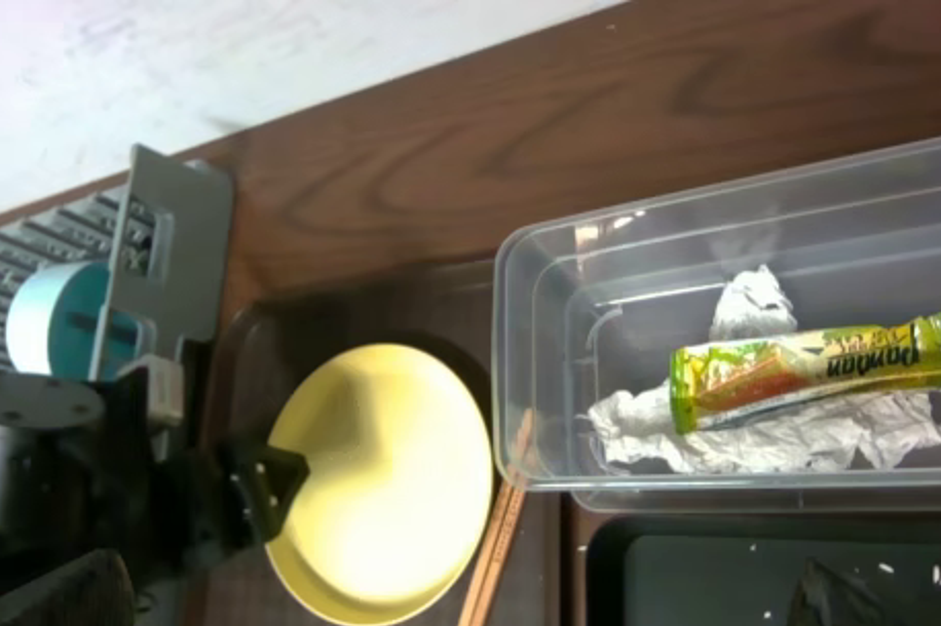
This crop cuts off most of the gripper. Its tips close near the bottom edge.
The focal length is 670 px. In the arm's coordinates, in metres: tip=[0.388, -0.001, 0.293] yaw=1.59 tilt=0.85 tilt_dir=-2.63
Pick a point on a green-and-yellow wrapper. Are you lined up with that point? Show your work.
Green-and-yellow wrapper: at (738, 378)
Going straight down, the gripper lands at: (727, 581)
Gap right in the image ~ 0.020 m
Gap up in the image ~ 0.097 m
Image right, in the arm's axes = (cos(yaw), sin(yaw)) = (cos(1.59), sin(1.59)) = (-0.019, 1.000)
Image up, in the arm's axes = (-sin(yaw), cos(yaw)) = (-1.000, -0.019)
Move = gap right * image right + gap up * image up = 0.020 * (-0.019, 1.000) + 0.097 * (-1.000, -0.019) = (-0.097, 0.018) m
Target = tip + move = (0.388, -0.001) + (-0.097, 0.018) = (0.291, 0.017) m
Length of the move = sqrt((-0.097)**2 + 0.018**2) = 0.099 m
Lined up (within 0.02 m)? 0.099 >= 0.02, so no
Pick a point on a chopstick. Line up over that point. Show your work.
Chopstick: at (496, 542)
Going straight down, the gripper lands at: (727, 581)
Gap right in the image ~ -0.130 m
Gap up in the image ~ 0.020 m
Image right, in the arm's axes = (cos(yaw), sin(yaw)) = (cos(1.59), sin(1.59)) = (-0.019, 1.000)
Image up, in the arm's axes = (-sin(yaw), cos(yaw)) = (-1.000, -0.019)
Move = gap right * image right + gap up * image up = -0.130 * (-0.019, 1.000) + 0.020 * (-1.000, -0.019) = (-0.018, -0.130) m
Target = tip + move = (0.388, -0.001) + (-0.018, -0.130) = (0.370, -0.131) m
Length of the move = sqrt((-0.018)**2 + (-0.130)**2) = 0.131 m
Lined up before the move (within 0.02 m)? 0.131 >= 0.02, so no
